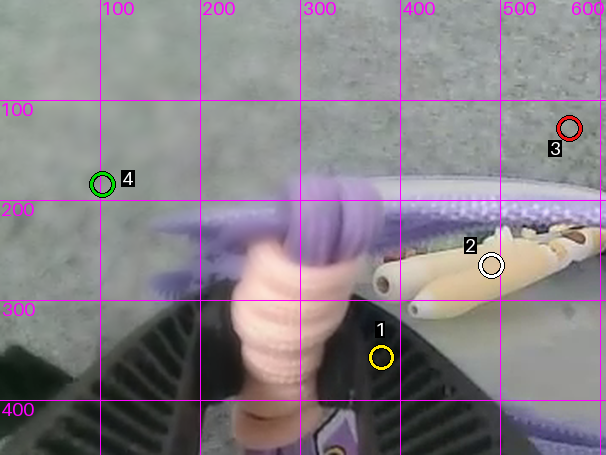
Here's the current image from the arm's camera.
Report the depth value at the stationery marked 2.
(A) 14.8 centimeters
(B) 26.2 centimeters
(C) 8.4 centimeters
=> B
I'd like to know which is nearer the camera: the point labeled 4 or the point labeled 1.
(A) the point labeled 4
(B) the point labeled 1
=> B
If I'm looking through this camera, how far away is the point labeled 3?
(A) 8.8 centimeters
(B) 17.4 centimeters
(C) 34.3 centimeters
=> C
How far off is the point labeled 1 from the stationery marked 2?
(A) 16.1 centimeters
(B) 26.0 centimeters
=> A
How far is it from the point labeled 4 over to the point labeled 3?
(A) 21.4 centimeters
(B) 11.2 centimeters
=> A
